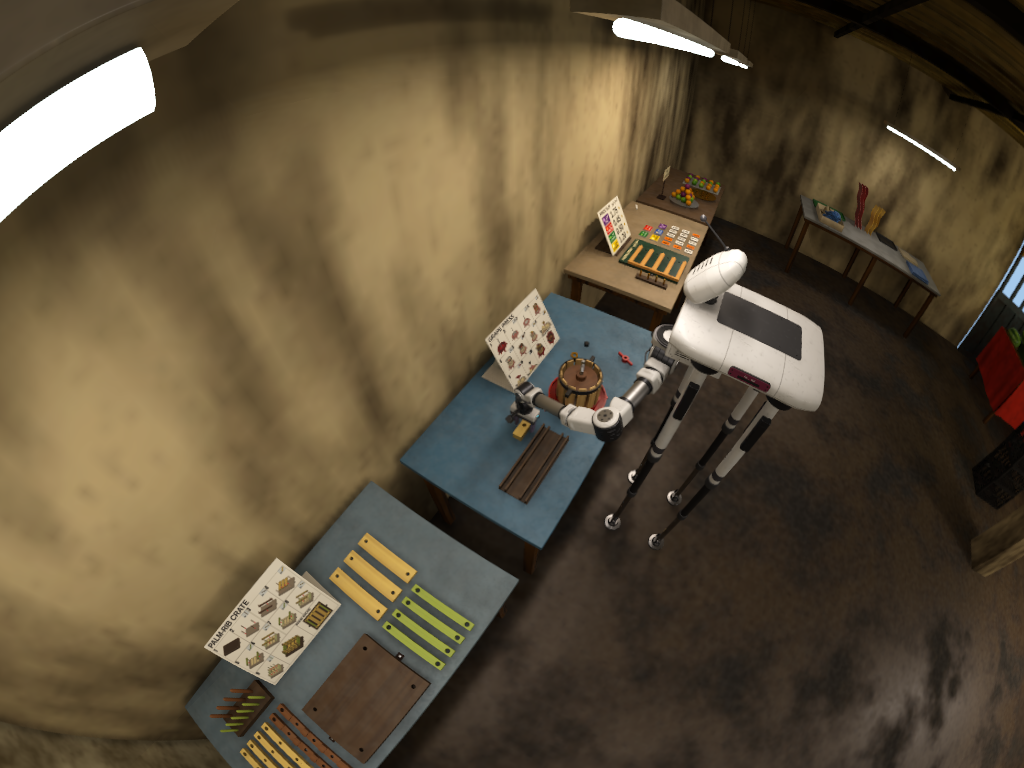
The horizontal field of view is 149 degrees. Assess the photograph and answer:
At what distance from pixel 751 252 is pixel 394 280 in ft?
15.244

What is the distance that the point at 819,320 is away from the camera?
3306mm

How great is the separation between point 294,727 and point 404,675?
479 millimetres

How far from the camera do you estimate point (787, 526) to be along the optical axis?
2.008 meters

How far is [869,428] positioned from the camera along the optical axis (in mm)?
2425

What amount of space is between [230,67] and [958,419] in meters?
6.010

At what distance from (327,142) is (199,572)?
1.222 m

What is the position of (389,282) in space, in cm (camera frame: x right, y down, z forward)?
(-37.3, -30.9, 113.6)

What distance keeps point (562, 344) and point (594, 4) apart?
5.546 ft

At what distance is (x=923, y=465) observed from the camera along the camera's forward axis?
2.122m

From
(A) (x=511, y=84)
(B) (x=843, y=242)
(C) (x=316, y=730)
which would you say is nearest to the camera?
(C) (x=316, y=730)

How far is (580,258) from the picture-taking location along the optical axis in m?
2.355

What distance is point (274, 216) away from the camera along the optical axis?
0.706 metres

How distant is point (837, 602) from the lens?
162.1 centimetres

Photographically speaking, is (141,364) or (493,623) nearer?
(141,364)

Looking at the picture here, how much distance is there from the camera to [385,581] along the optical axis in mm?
1177

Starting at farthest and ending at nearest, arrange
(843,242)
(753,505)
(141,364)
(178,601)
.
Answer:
(843,242)
(753,505)
(178,601)
(141,364)

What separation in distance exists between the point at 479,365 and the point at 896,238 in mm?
5589

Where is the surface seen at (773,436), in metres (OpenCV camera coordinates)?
(1.923, 0.386, 2.449)

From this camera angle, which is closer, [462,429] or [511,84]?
[511,84]

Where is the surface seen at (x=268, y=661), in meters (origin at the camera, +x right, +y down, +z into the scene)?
(-0.803, 0.915, 0.899)

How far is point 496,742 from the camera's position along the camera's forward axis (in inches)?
53.64

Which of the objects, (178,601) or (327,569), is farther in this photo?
(327,569)
